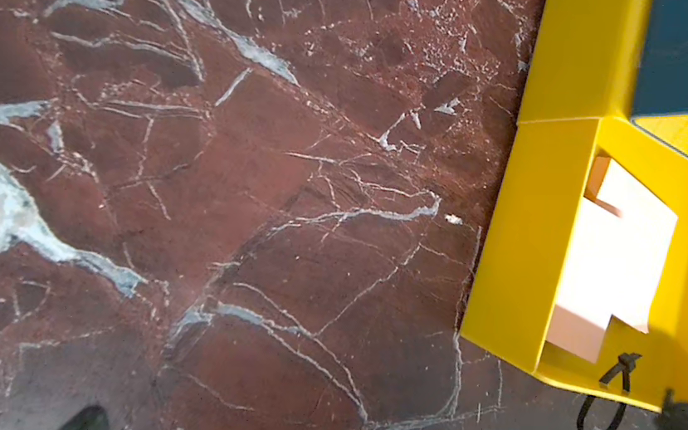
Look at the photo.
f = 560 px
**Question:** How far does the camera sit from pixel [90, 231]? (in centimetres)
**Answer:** 22.9 centimeters

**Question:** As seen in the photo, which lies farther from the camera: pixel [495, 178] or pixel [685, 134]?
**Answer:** pixel [495, 178]

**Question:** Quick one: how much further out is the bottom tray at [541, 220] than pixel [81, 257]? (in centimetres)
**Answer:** 4.6 centimeters

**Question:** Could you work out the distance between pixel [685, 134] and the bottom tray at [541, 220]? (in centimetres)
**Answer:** 7.5 centimeters

